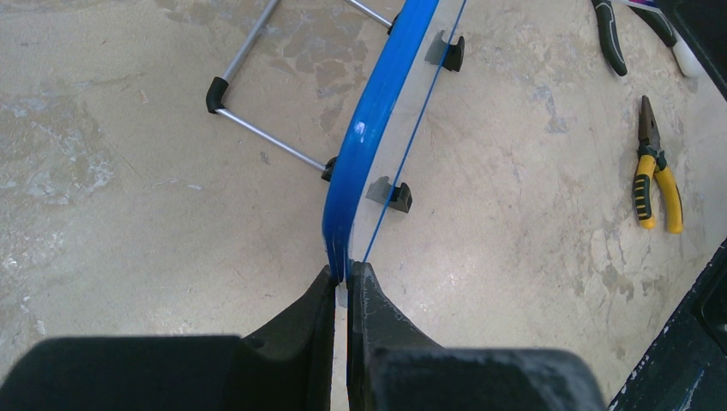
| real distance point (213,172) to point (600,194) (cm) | 38.2 |
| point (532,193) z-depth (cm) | 36.0 |
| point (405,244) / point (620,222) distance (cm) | 25.7 |
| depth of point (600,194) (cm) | 39.1 |
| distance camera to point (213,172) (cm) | 26.5 |
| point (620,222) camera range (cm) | 39.4 |
